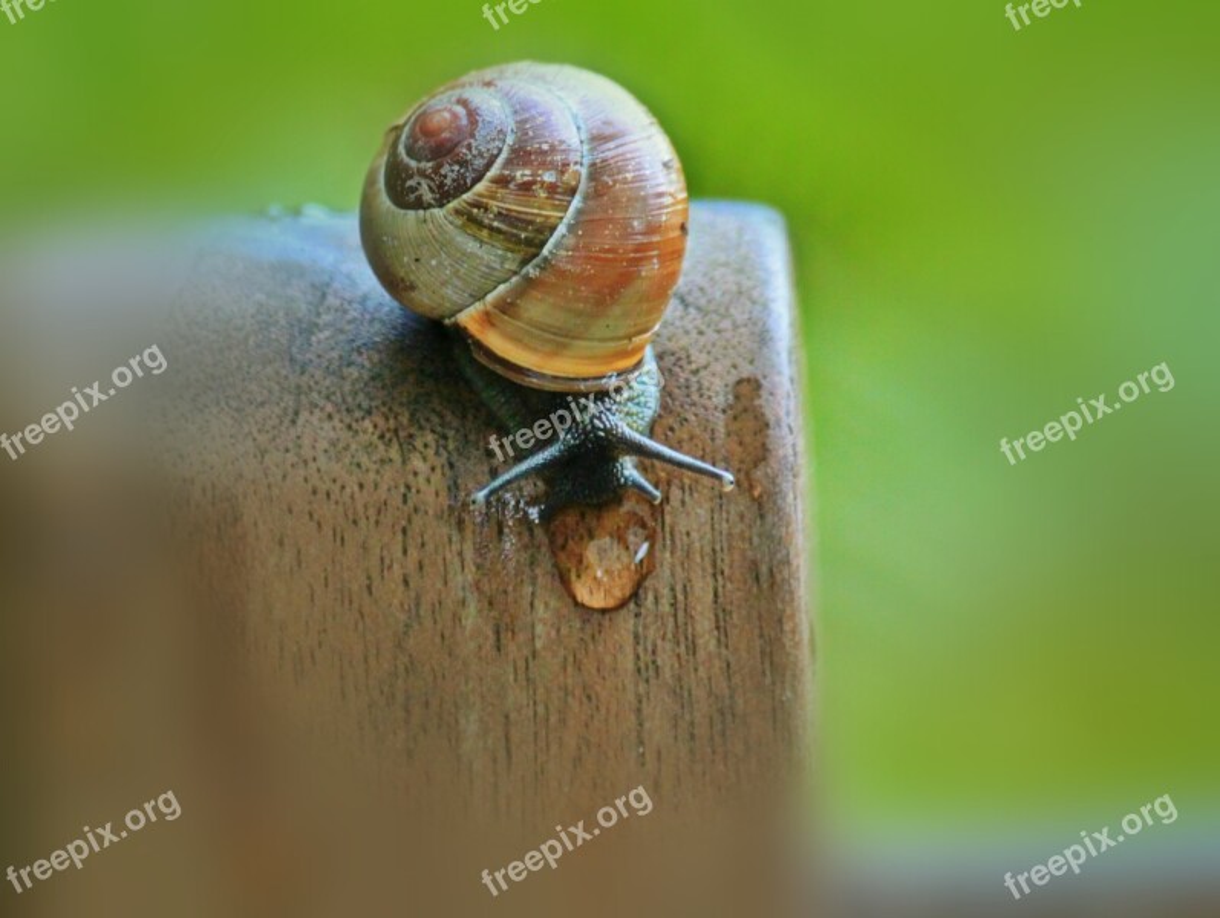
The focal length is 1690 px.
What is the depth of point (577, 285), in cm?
10.3
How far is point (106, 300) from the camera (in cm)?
11.6
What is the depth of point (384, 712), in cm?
11.0
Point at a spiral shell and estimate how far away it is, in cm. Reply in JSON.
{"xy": [531, 219], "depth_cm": 10.3}
